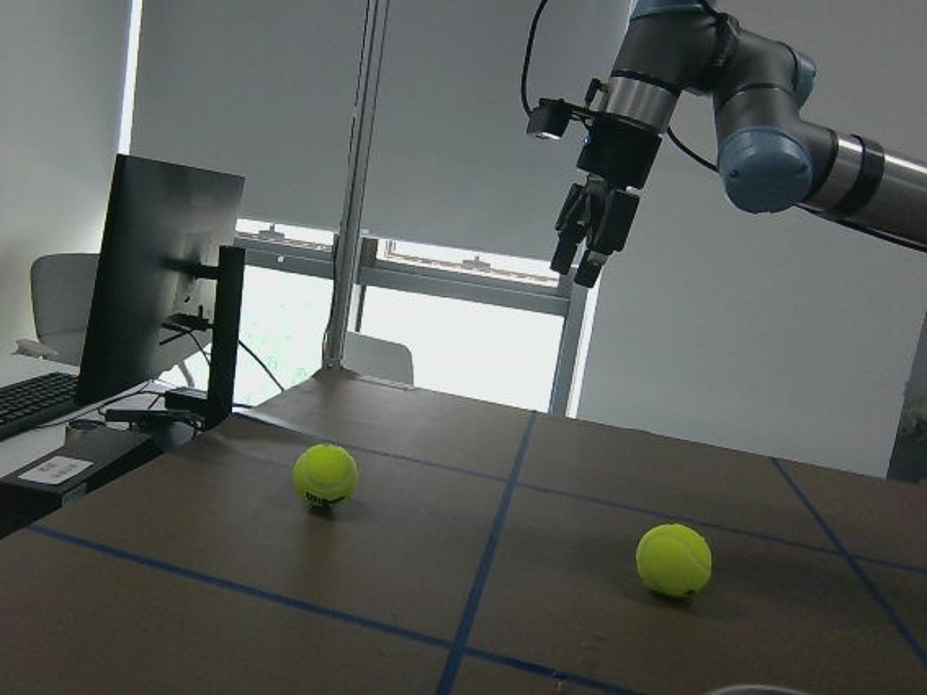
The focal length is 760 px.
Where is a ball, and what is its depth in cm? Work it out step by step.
Location: (672, 556)
Edges: (636, 560), (712, 560)
Span in pixels = 712 - 636 = 76 px
Actual span ≈ 6.8 cm
Depth = focal length * actual span / span in pixels = 760 * 6.8 / 76 = 68.0 cm
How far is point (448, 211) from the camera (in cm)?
259.5
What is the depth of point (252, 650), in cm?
55.6
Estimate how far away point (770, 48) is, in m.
0.822
